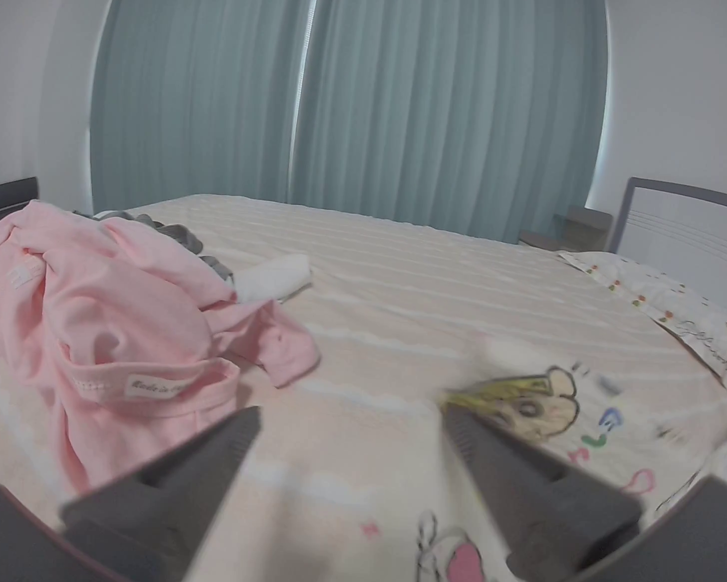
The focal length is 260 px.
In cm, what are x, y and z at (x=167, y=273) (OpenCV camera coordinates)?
(-12.4, -1.0, 13.9)

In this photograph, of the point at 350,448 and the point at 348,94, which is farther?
the point at 348,94

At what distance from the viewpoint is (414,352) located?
25.5cm

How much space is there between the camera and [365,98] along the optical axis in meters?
1.036

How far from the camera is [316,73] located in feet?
3.257

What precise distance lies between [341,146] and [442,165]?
19.71 inches

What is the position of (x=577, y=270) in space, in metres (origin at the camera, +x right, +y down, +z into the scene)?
(0.718, -0.062, 0.723)

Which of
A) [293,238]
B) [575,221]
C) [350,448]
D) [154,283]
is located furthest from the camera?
[575,221]

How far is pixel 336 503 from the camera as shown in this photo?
116mm

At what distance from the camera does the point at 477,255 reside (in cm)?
68.9

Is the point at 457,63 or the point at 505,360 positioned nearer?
the point at 505,360

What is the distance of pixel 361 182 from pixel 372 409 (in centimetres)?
119.8

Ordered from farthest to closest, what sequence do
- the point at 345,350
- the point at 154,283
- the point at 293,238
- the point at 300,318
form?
the point at 293,238 > the point at 300,318 > the point at 345,350 > the point at 154,283

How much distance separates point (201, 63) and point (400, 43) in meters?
1.076

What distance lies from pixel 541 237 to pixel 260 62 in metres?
1.765

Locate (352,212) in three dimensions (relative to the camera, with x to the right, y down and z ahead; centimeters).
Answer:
(-5.7, -39.7, 127.1)

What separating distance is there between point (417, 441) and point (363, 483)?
4.7cm

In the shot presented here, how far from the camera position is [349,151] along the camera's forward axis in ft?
3.770

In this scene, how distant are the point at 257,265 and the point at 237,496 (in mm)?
296

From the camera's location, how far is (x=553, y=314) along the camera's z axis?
0.393 m

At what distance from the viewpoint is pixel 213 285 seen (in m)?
0.171

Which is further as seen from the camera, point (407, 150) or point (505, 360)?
point (407, 150)

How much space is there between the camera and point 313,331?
0.859 feet
